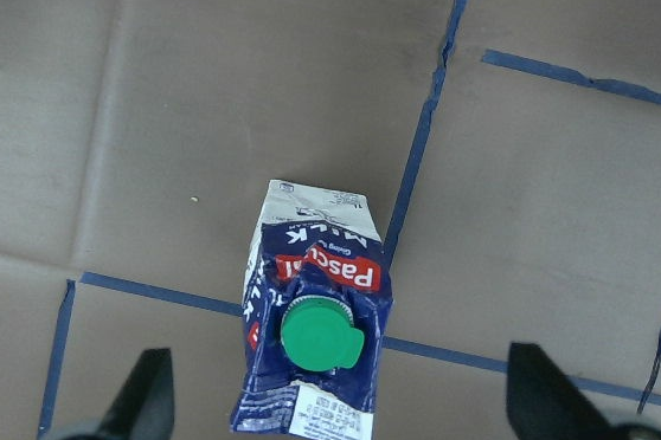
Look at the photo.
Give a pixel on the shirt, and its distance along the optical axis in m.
No shirt in view
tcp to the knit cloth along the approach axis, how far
No knit cloth in view
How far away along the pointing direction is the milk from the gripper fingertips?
0.072 metres
